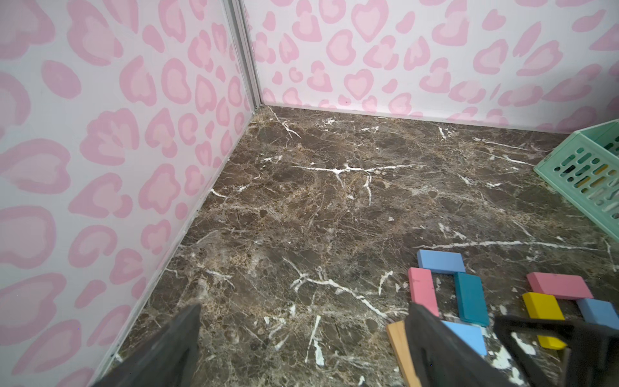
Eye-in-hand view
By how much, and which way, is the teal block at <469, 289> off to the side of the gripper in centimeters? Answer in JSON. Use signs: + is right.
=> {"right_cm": 23.7}
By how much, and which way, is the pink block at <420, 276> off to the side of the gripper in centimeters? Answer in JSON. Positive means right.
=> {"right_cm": 17.5}
